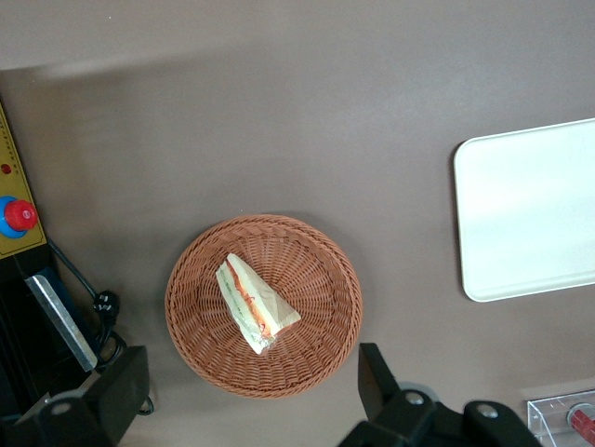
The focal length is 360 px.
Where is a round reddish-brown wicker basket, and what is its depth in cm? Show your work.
Location: (320, 271)
Endpoints: (165, 306), (362, 306)
Span in the image = 362 − 165 = 197 px
Physical span ≈ 29.2 cm
Distance = focal length × physical span ÷ span in the image = 360 × 29.2 ÷ 197 = 53.4 cm
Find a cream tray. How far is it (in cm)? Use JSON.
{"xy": [531, 213], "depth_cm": 57.0}
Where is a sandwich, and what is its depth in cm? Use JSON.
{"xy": [256, 303], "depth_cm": 48.8}
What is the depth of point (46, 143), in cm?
53.5
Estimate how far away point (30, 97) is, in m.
0.52
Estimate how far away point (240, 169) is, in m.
0.55
